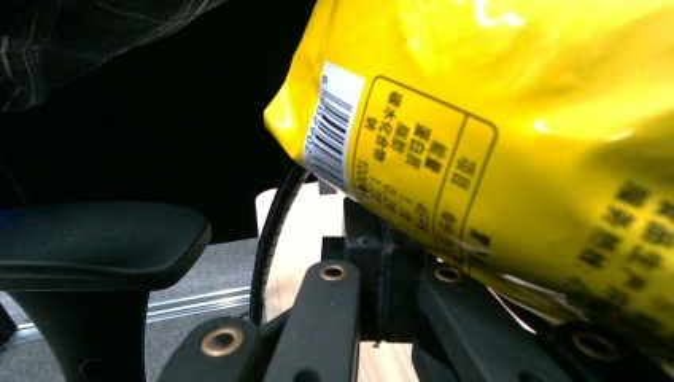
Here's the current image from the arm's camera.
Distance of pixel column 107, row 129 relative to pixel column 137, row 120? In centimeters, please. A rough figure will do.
8 cm.

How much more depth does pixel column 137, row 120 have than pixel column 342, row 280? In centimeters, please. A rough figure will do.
81 cm.

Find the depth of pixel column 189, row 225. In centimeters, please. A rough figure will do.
28 cm.

